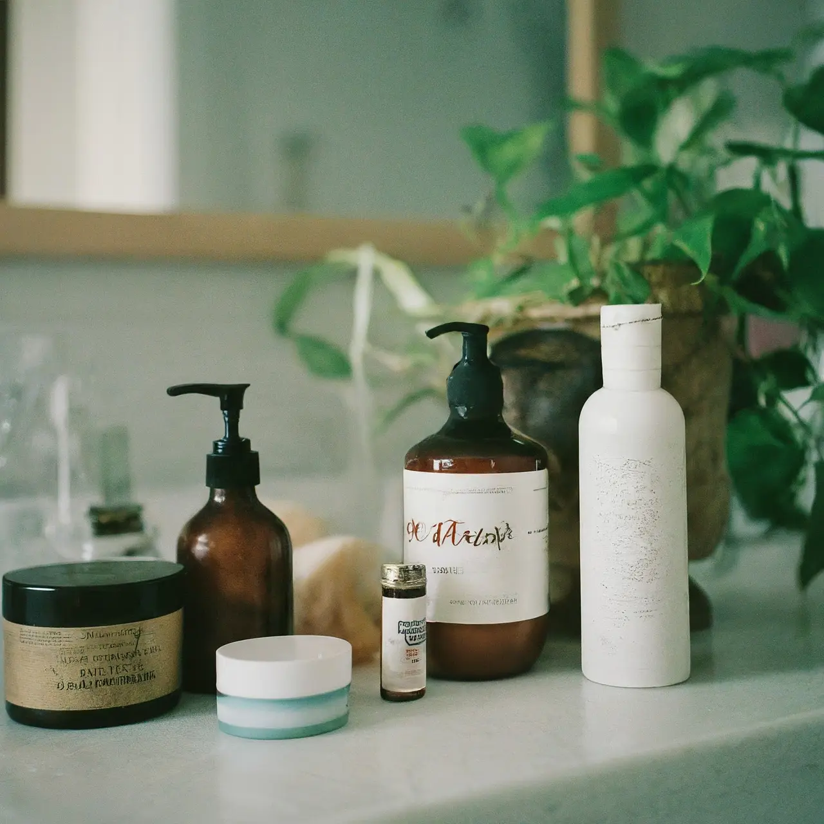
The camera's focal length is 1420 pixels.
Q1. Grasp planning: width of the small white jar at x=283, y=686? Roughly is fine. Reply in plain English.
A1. Side to side, the width of the small white jar at x=283, y=686 is about 6 centimetres.

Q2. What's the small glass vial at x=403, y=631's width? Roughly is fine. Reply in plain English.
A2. Measured across, the small glass vial at x=403, y=631 comes to 2 centimetres.

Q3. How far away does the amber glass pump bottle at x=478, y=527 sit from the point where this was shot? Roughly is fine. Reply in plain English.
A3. Looking through the camera, the amber glass pump bottle at x=478, y=527 is about 72 centimetres away.

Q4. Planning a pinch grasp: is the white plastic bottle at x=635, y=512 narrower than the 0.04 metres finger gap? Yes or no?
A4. no

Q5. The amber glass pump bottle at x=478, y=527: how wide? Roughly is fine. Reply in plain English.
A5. The true width of the amber glass pump bottle at x=478, y=527 is 7 centimetres.

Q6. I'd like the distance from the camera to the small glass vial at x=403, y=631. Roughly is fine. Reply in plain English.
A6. The small glass vial at x=403, y=631 has a depth from the camera of 71 centimetres.

